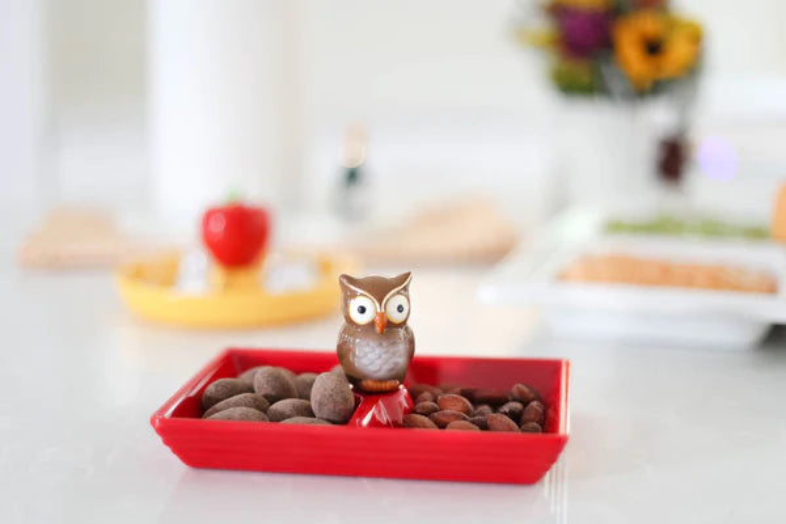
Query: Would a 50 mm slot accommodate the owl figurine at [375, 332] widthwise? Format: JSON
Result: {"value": true}
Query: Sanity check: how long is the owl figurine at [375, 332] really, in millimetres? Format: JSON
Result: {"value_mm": 55}
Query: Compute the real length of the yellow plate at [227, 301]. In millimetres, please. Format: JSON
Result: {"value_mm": 143}
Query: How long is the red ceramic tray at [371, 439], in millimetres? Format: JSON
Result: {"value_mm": 196}
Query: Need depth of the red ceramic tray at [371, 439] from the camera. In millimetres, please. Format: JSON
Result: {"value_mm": 800}
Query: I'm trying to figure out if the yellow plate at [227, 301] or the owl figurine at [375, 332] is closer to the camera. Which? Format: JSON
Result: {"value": "owl figurine"}
